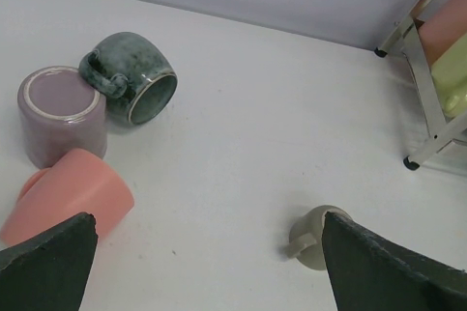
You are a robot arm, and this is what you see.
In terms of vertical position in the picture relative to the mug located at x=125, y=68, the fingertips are further down.
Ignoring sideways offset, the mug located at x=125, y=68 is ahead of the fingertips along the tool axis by 0.260 meters.
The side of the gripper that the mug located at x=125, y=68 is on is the left.
